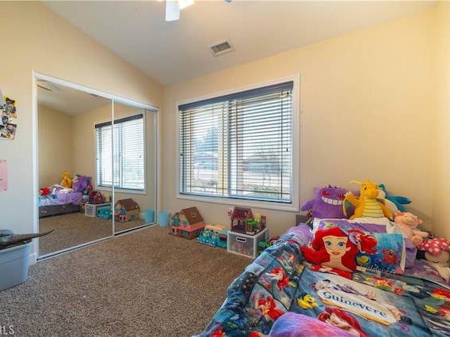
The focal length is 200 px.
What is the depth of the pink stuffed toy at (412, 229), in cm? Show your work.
Opposite edges: (396, 212), (423, 241)
Physical size ≈ 31.2 cm
Apparent size = √((423 − 396)² + (241 − 212)²) = 40 px
Distance from the camera = focal length × physical size / apparent size = 200 × 31.2 / 40 = 156.0 cm
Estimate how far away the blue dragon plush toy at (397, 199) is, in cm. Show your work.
Opposite edges: (378, 185), (410, 203)
Physical size ≈ 32.7 cm
Apparent size = √((410 − 378)² + (203 − 185)²) = 37 px
Distance from the camera = focal length × physical size / apparent size = 200 × 32.7 / 37 = 176.8 cm
